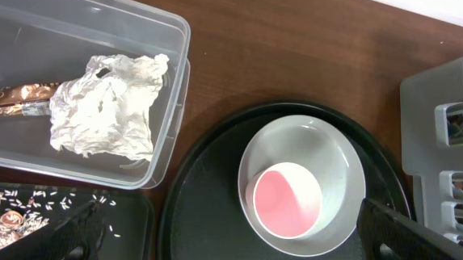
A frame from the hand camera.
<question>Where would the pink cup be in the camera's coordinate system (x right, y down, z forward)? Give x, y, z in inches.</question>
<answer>2.2, 3.1, 11.2</answer>
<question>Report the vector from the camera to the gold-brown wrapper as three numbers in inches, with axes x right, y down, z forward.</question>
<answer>-9.5, -1.0, 11.6</answer>
